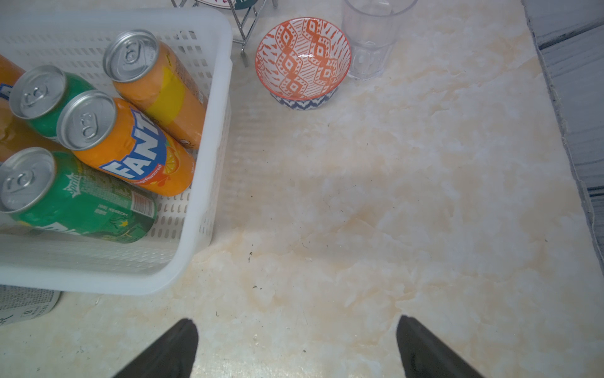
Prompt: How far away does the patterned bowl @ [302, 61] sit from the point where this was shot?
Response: 0.298 m

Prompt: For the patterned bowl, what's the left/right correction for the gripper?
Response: Right 0.003 m

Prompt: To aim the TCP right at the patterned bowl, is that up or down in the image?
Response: Up

